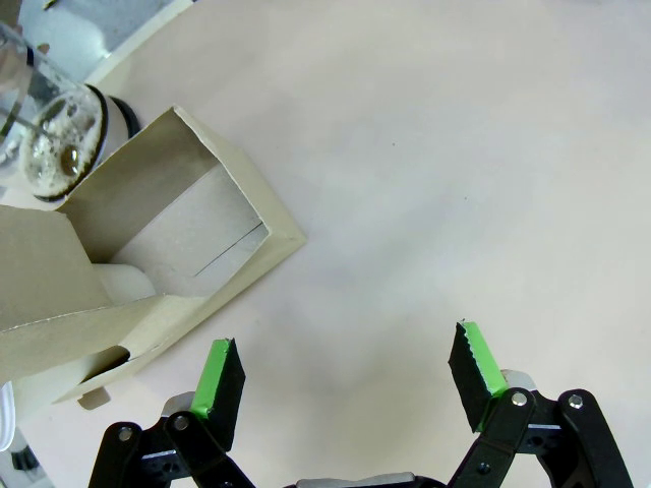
From the lens, the jug @ (50,143) is about 18.0 cm away.
The depth of the carrier @ (182,230) is 25.8 cm.
From where the picture was taken, pixel (11,254) is about 10.7 cm away.
